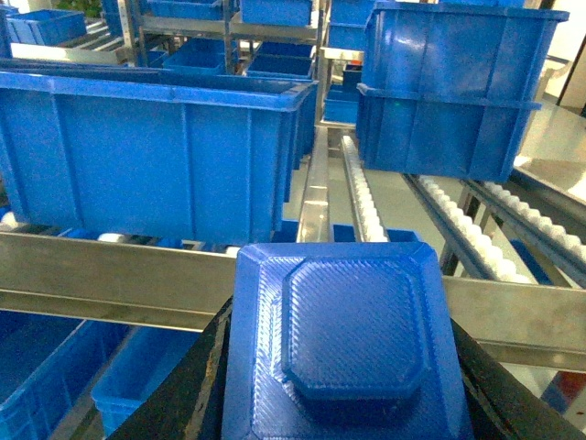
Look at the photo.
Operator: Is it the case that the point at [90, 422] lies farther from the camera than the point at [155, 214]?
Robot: yes
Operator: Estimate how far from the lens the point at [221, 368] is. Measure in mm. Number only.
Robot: 70
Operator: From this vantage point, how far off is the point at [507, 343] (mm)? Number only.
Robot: 382
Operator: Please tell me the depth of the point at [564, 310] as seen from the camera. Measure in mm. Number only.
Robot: 363
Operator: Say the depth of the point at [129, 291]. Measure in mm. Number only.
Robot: 386
